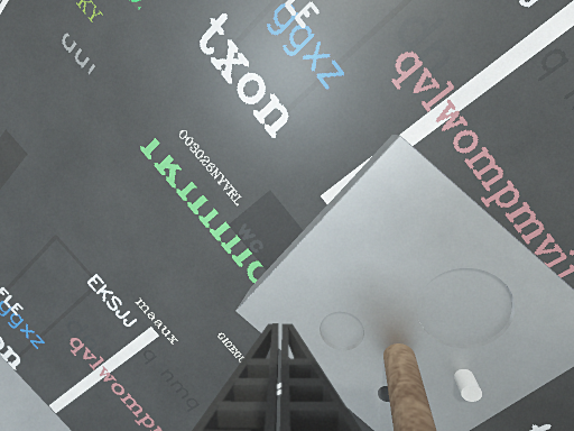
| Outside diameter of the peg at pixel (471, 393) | 1.2 cm |
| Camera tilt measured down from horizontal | 72° |
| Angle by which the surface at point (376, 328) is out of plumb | 90° |
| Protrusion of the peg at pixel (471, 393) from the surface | 1.4 cm |
